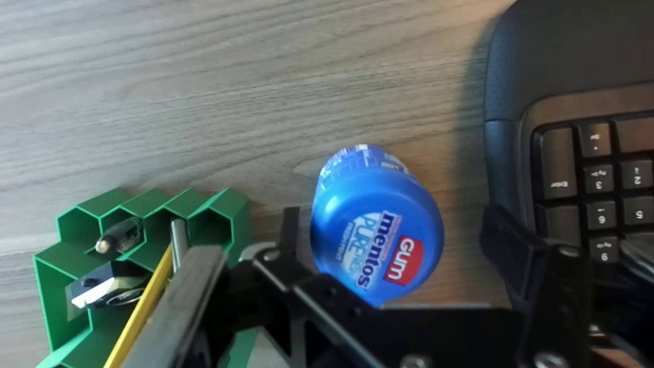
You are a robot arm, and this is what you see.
[request] Verify: the spot at pixel 205,180 has smaller depth from the camera than the spot at pixel 546,236.
[reply] no
[request] The spot at pixel 131,41 — depth? Answer in a sentence.
[reply] I'd estimate 0.228 metres.
[request] Give me the depth of the spot at pixel 388,107. Answer in a sentence.
[reply] It's about 0.230 metres away.
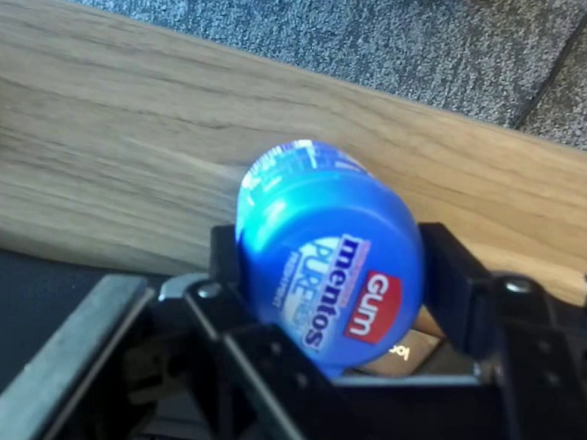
[request] Verify: the spot at pixel 8,75 has smaller depth from the camera than the spot at pixel 308,226.
[reply] no
[request] The spot at pixel 579,356 — depth? Answer in a sentence.
[reply] I'd estimate 0.123 metres.
[request] Give me the depth of the spot at pixel 138,400. Answer in a sentence.
[reply] It's about 0.115 metres away.
